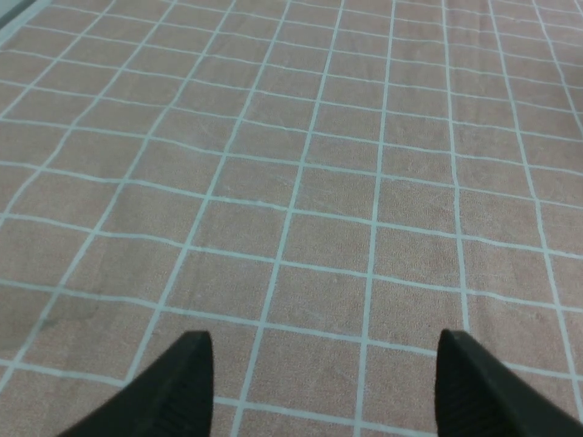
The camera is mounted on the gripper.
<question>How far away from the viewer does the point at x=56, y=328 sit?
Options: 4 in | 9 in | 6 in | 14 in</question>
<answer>9 in</answer>
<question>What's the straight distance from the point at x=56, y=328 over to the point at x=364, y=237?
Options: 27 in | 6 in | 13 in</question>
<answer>6 in</answer>
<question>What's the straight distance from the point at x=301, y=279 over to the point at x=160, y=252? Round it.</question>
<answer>3 in</answer>
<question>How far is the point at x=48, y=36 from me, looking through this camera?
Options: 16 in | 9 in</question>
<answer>16 in</answer>
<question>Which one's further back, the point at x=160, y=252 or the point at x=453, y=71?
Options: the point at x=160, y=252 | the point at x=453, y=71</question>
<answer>the point at x=453, y=71</answer>
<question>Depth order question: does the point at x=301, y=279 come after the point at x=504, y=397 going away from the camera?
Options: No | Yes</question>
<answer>Yes</answer>
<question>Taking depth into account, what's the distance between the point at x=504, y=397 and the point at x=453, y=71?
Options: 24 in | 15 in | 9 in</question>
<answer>15 in</answer>
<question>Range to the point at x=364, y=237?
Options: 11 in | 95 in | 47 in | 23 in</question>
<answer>11 in</answer>
